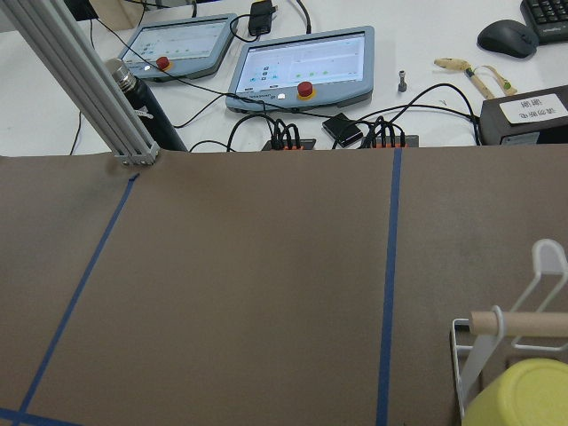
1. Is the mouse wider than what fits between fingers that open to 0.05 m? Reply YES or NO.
YES
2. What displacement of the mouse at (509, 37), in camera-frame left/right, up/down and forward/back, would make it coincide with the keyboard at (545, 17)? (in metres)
right by 0.081, up by 0.049, forward by 0.022
